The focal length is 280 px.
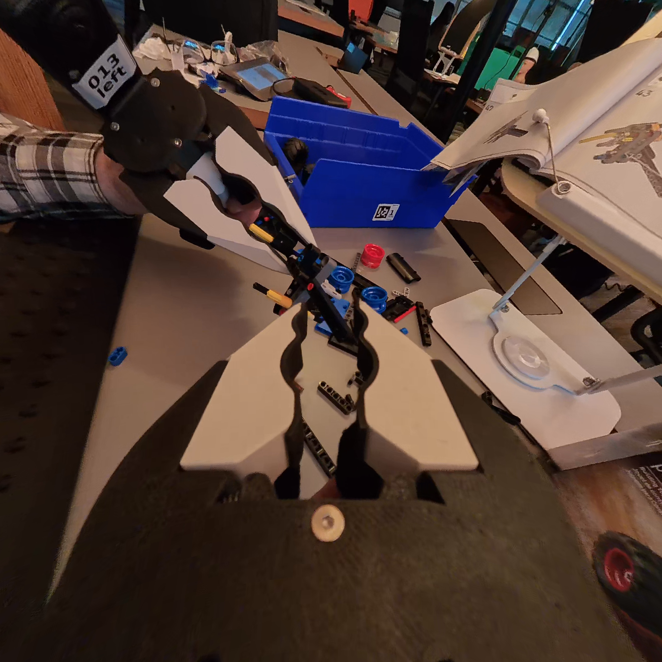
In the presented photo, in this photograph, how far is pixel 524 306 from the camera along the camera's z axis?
0.439m

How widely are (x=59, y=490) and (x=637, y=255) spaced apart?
0.429 m

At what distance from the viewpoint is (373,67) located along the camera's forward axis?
14.363 ft

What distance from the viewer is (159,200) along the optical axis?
190 mm

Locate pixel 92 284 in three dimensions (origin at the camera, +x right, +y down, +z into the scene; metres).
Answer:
(-0.215, -0.041, 0.250)

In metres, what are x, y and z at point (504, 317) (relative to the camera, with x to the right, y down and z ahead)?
(0.248, -0.019, 0.397)

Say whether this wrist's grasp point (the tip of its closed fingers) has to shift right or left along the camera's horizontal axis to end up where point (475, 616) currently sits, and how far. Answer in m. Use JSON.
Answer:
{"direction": "right", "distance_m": 0.020}

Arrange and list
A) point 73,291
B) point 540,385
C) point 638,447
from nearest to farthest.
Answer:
point 638,447 → point 73,291 → point 540,385

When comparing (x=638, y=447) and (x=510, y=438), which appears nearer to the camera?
(x=510, y=438)

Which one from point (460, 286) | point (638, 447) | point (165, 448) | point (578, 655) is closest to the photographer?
point (578, 655)

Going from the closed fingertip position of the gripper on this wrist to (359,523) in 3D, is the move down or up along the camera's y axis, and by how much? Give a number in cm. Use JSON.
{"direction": "down", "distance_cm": 4.9}

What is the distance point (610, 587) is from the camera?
19.2 cm

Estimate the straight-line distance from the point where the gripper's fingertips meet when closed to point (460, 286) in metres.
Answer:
0.345

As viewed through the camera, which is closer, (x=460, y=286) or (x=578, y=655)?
(x=578, y=655)

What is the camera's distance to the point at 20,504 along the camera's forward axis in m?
0.155

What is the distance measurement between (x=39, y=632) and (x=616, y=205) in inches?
14.01

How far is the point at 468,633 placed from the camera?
3.8cm

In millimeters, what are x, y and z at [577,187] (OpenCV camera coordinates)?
(206, -120, 232)

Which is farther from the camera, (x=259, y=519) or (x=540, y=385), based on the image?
(x=540, y=385)

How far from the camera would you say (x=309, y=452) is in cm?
22.9

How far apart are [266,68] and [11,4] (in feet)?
2.462

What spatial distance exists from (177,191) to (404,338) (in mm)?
186

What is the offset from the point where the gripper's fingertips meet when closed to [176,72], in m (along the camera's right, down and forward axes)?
(-0.104, -0.159, 0.034)

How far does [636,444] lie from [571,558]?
8.58 inches

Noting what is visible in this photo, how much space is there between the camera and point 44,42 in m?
0.128

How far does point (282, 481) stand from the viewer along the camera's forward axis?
21.0 cm

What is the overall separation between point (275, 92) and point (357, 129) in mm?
279
